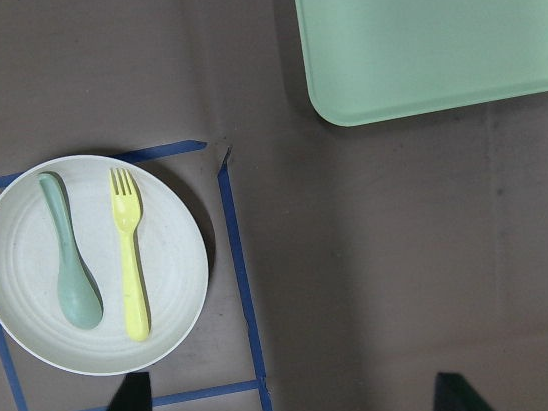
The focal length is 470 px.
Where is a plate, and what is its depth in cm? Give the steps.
Location: (18, 241)
Edges: (93, 156), (93, 374)
Span in pixels = 374 - 156 = 218 px
Real span ≈ 21.0 cm
Distance from the camera = focal length × real span / span in pixels = 470 × 21.0 / 218 = 45.3 cm
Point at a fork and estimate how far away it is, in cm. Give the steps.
Location: (125, 196)
Edges: (122, 169), (139, 340)
Span in pixels = √((139 - 122)² + (340 - 169)²) = 172 px
Real span ≈ 16.0 cm
Distance from the camera = focal length × real span / span in pixels = 470 × 16.0 / 172 = 43.7 cm
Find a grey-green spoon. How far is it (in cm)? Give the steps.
Location: (80, 303)
Edges: (40, 173), (88, 328)
Span in pixels = √((88 - 40)² + (328 - 173)²) = 162 px
Real span ≈ 15.0 cm
Distance from the camera = focal length × real span / span in pixels = 470 × 15.0 / 162 = 43.5 cm
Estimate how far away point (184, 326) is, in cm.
43.3
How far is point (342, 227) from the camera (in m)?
0.436
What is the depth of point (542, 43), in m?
0.399
